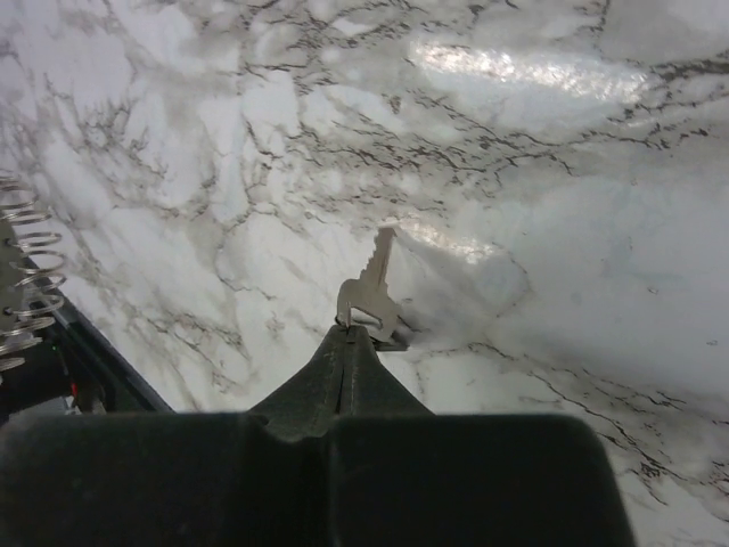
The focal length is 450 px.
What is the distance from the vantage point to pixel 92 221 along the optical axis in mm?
385

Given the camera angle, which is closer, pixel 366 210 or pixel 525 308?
pixel 525 308

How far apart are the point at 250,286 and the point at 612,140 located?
199mm

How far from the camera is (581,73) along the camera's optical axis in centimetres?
13.5

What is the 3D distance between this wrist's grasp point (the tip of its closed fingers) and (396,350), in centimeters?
5.8

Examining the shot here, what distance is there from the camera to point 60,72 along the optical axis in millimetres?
360

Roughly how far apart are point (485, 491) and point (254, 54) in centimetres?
23.5

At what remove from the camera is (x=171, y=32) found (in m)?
0.257

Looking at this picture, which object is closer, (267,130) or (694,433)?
(694,433)

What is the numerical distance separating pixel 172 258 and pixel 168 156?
0.229 feet

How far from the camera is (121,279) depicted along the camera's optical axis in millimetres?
375

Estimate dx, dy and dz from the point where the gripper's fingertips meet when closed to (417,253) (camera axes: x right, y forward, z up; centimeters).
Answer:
(2.7, 3.7, 2.9)

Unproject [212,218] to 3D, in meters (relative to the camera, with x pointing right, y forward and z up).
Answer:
(-0.095, 0.272, 0.035)

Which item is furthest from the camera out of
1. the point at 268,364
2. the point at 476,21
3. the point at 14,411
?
the point at 14,411

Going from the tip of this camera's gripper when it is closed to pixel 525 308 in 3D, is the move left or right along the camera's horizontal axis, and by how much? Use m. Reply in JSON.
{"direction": "right", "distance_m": 0.063}

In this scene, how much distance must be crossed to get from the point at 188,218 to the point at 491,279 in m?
0.206

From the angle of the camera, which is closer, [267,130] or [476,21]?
[476,21]

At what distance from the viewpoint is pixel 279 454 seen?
43 mm

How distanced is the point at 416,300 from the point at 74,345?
444 mm

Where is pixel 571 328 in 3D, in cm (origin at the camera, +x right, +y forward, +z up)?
(7.0, 15.3, -1.8)

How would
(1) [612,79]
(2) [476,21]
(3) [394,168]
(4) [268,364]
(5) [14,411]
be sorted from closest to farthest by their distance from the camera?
1. (1) [612,79]
2. (2) [476,21]
3. (3) [394,168]
4. (4) [268,364]
5. (5) [14,411]

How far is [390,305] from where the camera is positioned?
7.77 inches

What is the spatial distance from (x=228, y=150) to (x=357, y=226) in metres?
0.098

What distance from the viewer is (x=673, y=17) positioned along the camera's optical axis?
11.8 centimetres

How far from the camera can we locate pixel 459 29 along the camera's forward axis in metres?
0.154

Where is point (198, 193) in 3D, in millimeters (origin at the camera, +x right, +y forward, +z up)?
(-104, 275, 51)

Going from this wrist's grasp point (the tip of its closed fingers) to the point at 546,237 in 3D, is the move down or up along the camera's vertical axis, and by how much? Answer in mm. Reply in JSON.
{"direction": "up", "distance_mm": 33}
